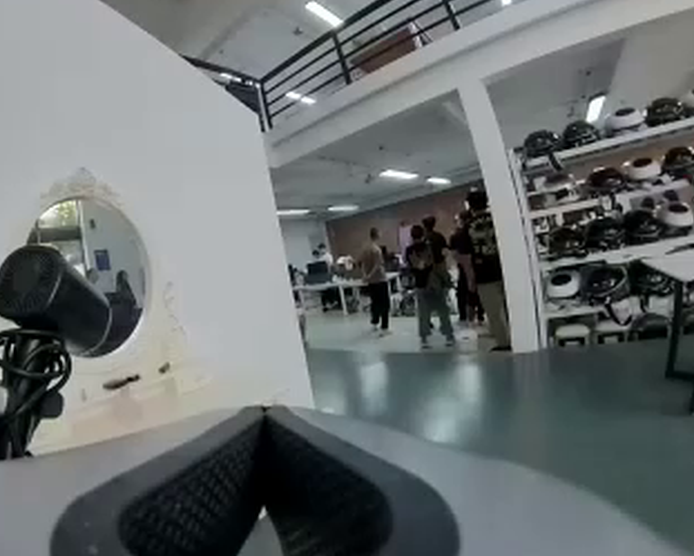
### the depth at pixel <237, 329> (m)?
1.54 meters.

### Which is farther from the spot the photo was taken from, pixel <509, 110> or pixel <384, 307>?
Pixel <384, 307>.

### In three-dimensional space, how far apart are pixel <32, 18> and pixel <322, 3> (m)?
7.06 meters.

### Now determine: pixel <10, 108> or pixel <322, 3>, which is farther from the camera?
Pixel <322, 3>.

